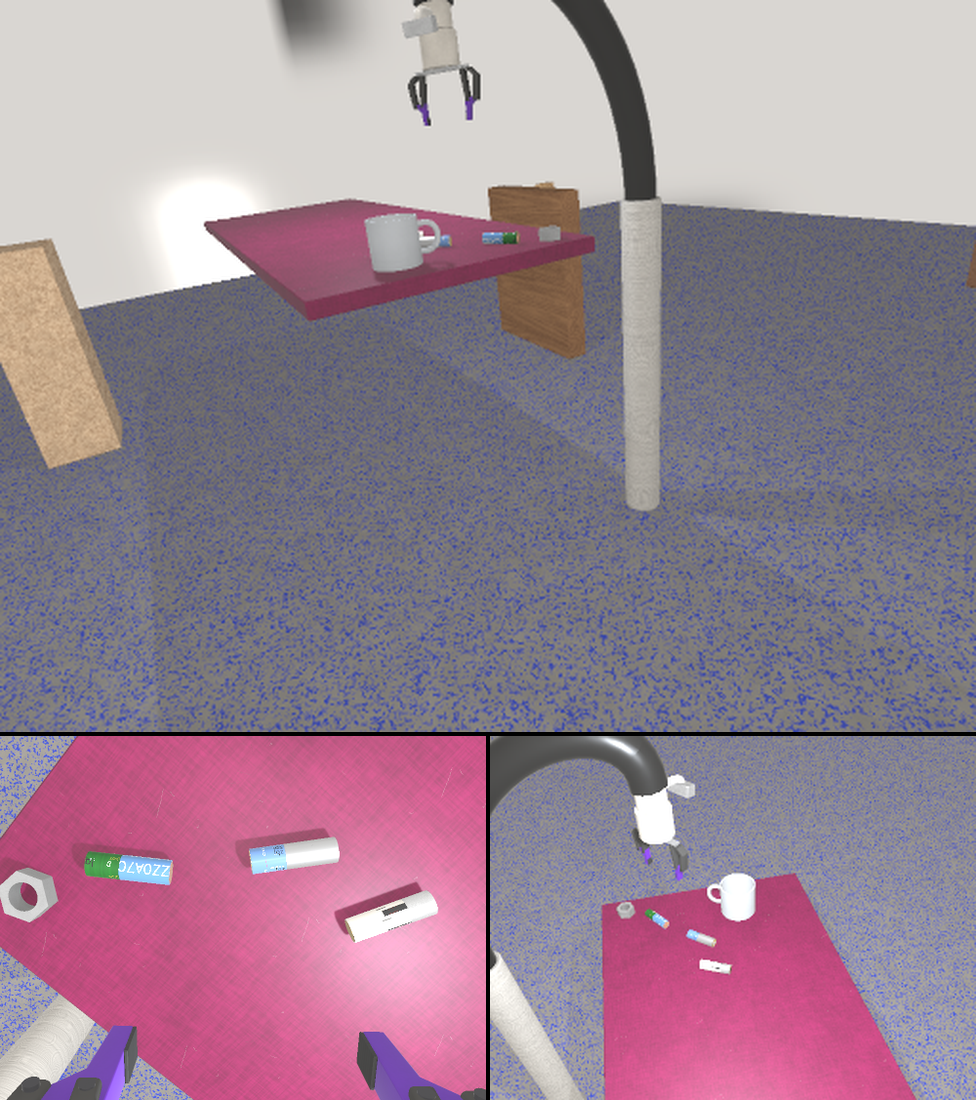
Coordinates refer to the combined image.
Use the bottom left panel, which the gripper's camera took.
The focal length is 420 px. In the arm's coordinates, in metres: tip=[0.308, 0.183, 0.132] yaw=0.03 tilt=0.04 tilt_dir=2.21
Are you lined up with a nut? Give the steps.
Nut: at (15, 898)
Spot straight below the gripper: (237, 902)
Offset right in the image ≈ -0.190 m
Offset up in the image ≈ 0.002 m
Image right, in the arm's axes = (cos(yaw), sin(yaw)) = (cos(0.03), sin(0.03)) = (1.000, 0.030)
Image up, in the arm's axes = (-sin(yaw), cos(yaw)) = (-0.030, 1.000)
Move = offset right * image right + offset up * image up = -0.190 * (1.000, 0.030) + 0.002 * (-0.030, 1.000) = (-0.190, -0.004) m
Target = tip + move = (0.308, 0.183) + (-0.190, -0.004) = (0.118, 0.179) m
Distance to move = sqrt((-0.190)^2 + (-0.004)^2) = 0.190 m
Lined up (within 0.02 m)? 0.190 >= 0.02, so no
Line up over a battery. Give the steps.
Battery: at (294, 855)
Spot straight below the gripper: (237, 902)
Offset right in the image ≈ 0.044 m
Offset up in the image ≈ 0.045 m
Image right, in the arm's axes = (cos(yaw), sin(yaw)) = (cos(0.03), sin(0.03)) = (1.000, 0.030)
Image up, in the arm's axes = (-sin(yaw), cos(yaw)) = (-0.030, 1.000)
Move = offset right * image right + offset up * image up = 0.044 * (1.000, 0.030) + 0.045 * (-0.030, 1.000) = (0.043, 0.046) m
Target = tip + move = (0.308, 0.183) + (0.043, 0.046) = (0.351, 0.229) m
Distance to move = sqrt(0.043^2 + 0.046^2) = 0.063 m
Lined up already (within 0.02 m)? 0.063 >= 0.02, so no
